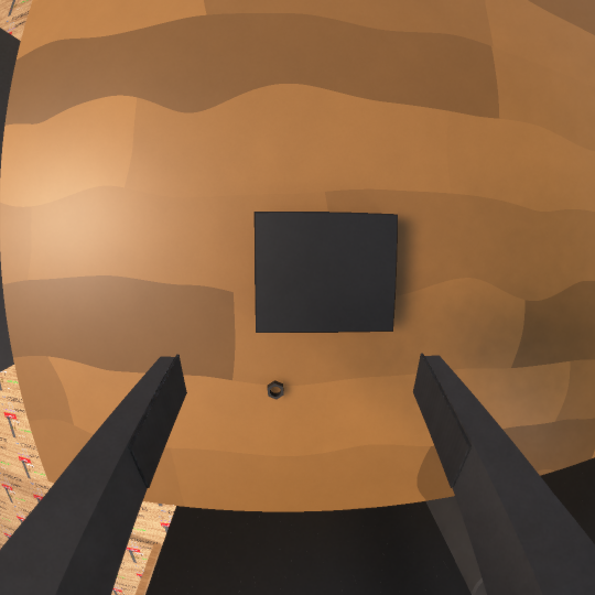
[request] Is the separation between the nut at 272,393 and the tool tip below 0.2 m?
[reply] Yes
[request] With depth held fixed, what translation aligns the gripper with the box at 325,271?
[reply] Right by 0.013 m, then up by 0.004 m
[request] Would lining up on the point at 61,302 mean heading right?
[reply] No
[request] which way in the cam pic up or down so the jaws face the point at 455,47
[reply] Up
